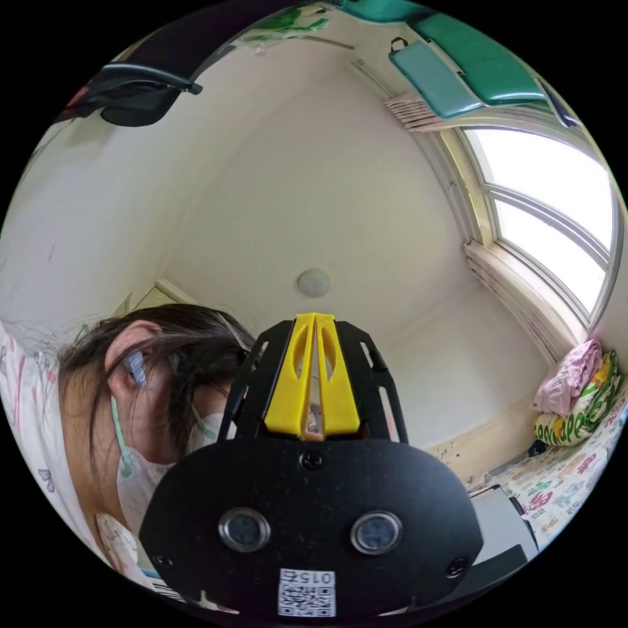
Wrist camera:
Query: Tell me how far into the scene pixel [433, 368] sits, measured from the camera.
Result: The camera is 240.7 cm from pixel [433, 368].
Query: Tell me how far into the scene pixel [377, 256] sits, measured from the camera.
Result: The camera is 227.9 cm from pixel [377, 256].
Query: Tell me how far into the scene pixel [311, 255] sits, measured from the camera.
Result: The camera is 228.6 cm from pixel [311, 255].
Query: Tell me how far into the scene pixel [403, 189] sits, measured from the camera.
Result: The camera is 170.5 cm from pixel [403, 189].
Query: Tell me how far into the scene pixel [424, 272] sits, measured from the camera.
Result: The camera is 241.6 cm from pixel [424, 272].
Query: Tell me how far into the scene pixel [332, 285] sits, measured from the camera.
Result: The camera is 257.6 cm from pixel [332, 285].
